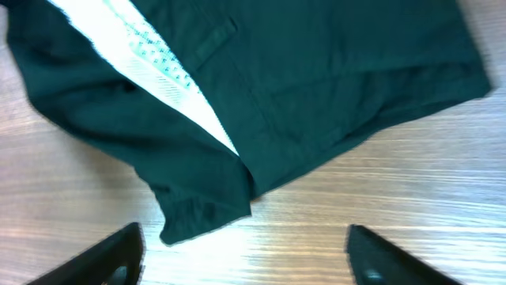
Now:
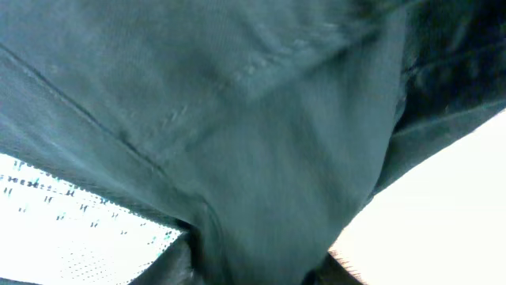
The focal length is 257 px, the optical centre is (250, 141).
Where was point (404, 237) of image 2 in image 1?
[381, 167]
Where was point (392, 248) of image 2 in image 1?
[373, 171]
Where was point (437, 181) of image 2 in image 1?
[406, 143]
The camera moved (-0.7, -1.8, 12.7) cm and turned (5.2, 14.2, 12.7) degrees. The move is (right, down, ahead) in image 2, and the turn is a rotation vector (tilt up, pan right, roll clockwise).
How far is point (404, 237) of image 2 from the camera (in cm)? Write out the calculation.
Match in image 1: (381, 167)
Lens distortion: small
Corrected for the turn = (381, 167) rotated by (-5.2, -14.2, -12.7) degrees = (314, 167)
Parallax in x = 314 - 404 = -90 px
Pixels from centre = 314 - 250 = 64 px
Depth = (focal length · move right - pixels from centre · move ahead) / parallax = (257 · (-0.7) - 64 · 12.7) / (-90) = (-179.9 - 812.8) / (-90) = -992.7 / (-90) = 11.0 cm
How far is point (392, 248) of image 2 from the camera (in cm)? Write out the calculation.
Match in image 1: (373, 171)
Lens distortion: small
Corrected for the turn = (373, 171) rotated by (-5.2, -14.2, -12.7) degrees = (309, 172)
Parallax in x = 309 - 392 = -83 px
Pixels from centre = 309 - 250 = 59 px
Depth = (focal length · move right - pixels from centre · move ahead) / parallax = (257 · (-0.7) - 59 · 12.7) / (-83) = (-179.9 - 749.3) / (-83) = -929.2 / (-83) = 11.2 cm
